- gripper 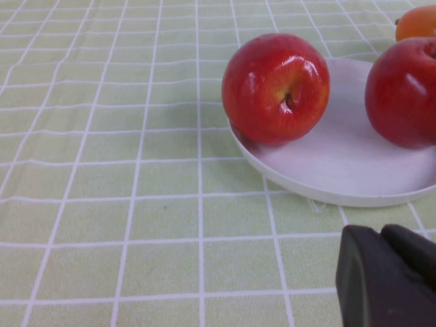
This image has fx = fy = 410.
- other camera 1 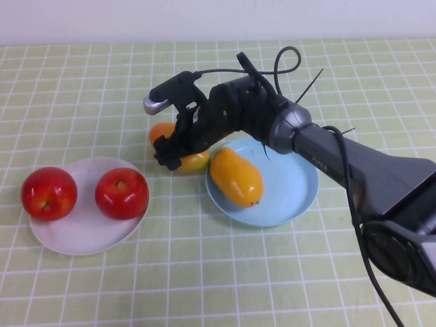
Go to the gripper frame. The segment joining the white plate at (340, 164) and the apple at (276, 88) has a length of 8.1 centimetres.
